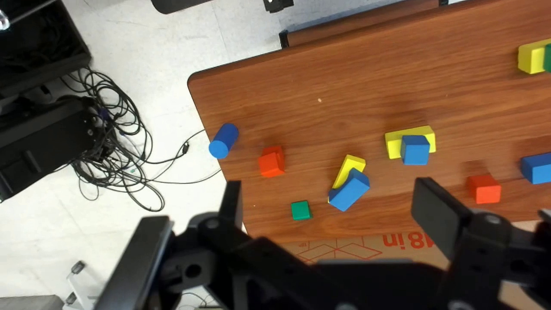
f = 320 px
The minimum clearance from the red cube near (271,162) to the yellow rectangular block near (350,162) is 8 centimeters.
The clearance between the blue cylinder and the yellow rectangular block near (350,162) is 16 centimeters.
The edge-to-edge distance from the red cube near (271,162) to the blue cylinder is 5 centimeters.
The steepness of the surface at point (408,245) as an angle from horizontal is 86 degrees.
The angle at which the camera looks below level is 58 degrees.
